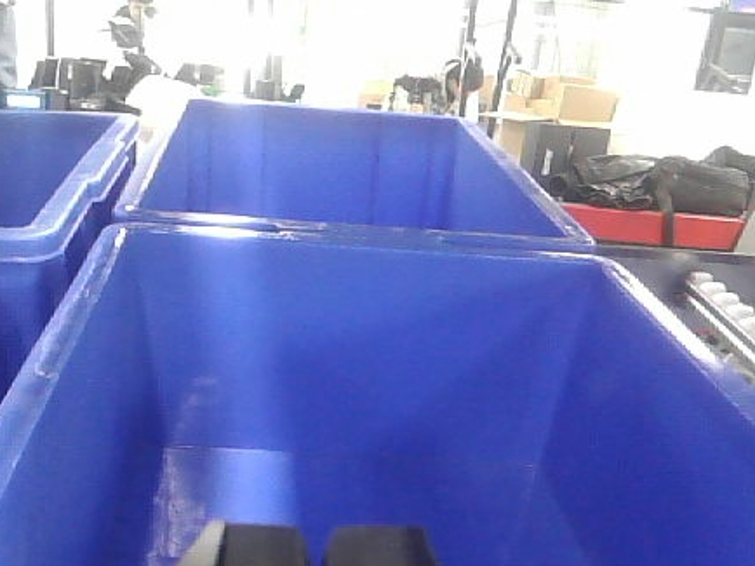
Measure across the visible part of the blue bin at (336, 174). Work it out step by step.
Physical size ≈ 34.5 cm
Edge pixels: (140, 159), (541, 190)
Apparent size = √((541 − 140)² + (190 − 159)²) = 402 px
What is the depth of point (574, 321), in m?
0.60
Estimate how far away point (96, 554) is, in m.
0.48
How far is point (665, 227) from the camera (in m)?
2.46
